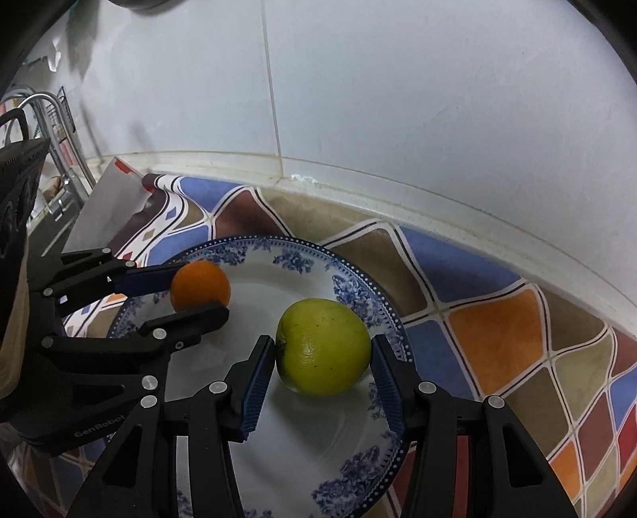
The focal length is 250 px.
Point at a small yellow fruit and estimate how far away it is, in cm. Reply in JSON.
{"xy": [323, 346], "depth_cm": 9.7}
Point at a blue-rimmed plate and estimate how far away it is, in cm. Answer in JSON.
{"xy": [315, 457], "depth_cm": 10.3}
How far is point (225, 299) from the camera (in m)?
0.14
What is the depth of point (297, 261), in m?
0.17
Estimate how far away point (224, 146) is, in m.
0.19
